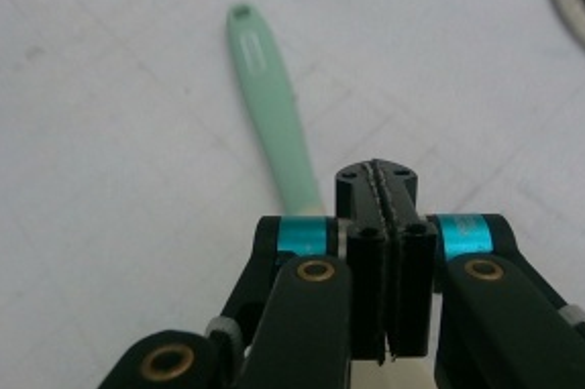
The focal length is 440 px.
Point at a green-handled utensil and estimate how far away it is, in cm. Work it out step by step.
Location: (261, 74)
Edge pixels: (251, 118), (294, 105)
Apparent size = √((294 - 251)² + (118 - 105)²) = 45 px
True size ≈ 1.6 cm
Distance = focal length × true size / apparent size = 440 × 1.6 / 45 = 15.6 cm
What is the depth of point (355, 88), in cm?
16.0
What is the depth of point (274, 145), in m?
0.150
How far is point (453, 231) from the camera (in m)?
0.079
